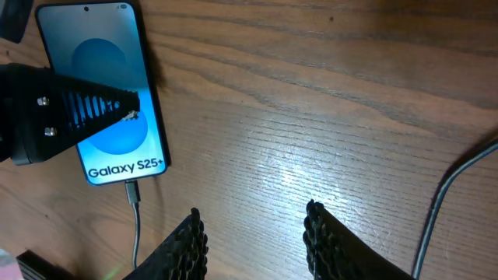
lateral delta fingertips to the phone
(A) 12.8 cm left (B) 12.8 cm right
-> (A) 12.8 cm left
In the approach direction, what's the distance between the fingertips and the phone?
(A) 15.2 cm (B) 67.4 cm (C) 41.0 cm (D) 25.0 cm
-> (A) 15.2 cm
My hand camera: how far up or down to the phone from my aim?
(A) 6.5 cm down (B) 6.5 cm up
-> (B) 6.5 cm up
